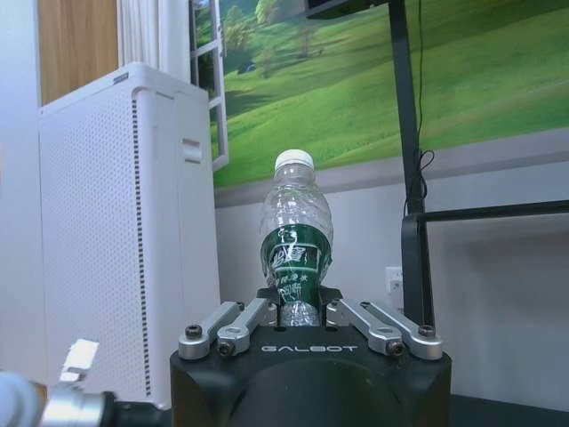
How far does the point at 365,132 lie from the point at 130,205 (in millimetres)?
751

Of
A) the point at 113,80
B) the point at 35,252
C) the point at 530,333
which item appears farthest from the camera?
the point at 35,252

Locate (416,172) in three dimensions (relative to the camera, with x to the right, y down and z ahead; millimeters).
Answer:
(358, -116, 911)

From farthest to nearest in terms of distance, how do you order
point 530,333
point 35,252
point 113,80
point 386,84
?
point 35,252
point 386,84
point 113,80
point 530,333

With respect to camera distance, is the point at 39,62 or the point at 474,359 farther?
the point at 39,62

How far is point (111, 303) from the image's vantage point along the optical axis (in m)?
0.98

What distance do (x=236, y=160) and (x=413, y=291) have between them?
2.922 feet

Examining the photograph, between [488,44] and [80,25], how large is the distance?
1528 millimetres

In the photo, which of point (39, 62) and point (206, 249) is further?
point (39, 62)

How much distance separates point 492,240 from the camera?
3.096 feet

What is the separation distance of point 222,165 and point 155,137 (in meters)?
0.51

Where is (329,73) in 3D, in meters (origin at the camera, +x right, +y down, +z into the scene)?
(0.170, -0.494, 1.200)

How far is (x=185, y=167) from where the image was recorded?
3.448 ft

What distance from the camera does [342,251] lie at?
3.854ft

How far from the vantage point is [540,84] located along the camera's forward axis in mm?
885

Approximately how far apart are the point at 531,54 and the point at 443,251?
56.3 centimetres

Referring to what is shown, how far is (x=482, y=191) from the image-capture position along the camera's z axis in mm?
955

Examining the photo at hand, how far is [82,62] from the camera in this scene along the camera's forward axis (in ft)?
4.71

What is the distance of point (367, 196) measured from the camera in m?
1.13

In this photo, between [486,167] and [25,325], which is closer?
[486,167]

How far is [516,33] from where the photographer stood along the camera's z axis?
0.91 m

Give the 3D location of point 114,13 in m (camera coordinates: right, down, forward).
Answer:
(-0.762, -0.930, 1.584)

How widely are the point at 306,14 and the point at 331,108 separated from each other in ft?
1.07
